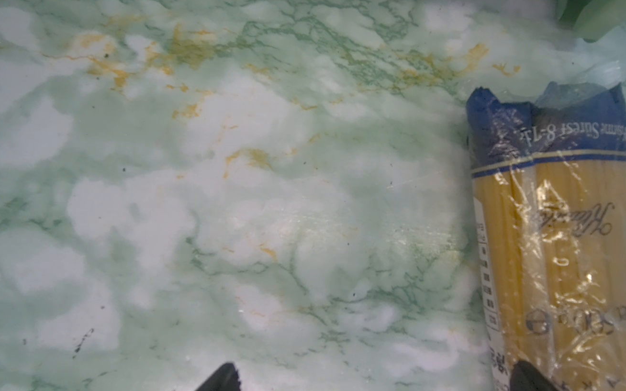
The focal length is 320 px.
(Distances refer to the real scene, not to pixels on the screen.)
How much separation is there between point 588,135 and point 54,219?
233 millimetres

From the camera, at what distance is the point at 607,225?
0.104 m

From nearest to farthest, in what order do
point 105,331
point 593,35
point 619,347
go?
point 619,347 < point 593,35 < point 105,331

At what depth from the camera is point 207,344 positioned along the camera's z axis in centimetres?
15.9

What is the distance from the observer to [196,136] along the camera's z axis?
165 mm

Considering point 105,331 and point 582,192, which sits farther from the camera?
point 105,331

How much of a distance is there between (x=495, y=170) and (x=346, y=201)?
6.7cm

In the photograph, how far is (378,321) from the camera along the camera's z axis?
0.148 meters

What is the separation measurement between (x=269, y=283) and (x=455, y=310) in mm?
88

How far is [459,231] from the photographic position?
144mm

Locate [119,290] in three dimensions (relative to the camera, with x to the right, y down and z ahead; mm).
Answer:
(-86, 41, 167)

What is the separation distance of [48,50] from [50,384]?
14.4 centimetres

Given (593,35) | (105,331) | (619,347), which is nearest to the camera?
(619,347)

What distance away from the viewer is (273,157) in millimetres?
159

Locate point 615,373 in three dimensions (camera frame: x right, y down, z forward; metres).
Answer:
(0.113, 0.063, 0.101)

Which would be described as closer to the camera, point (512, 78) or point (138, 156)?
point (512, 78)

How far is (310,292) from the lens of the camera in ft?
0.502

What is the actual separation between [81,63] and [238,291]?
0.412ft

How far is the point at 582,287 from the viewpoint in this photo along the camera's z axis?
0.343 ft

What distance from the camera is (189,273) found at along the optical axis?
6.38 inches

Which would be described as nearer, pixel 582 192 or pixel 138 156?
pixel 582 192

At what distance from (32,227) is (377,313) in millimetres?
163

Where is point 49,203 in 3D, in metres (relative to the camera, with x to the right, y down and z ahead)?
(-0.118, 0.003, 0.174)
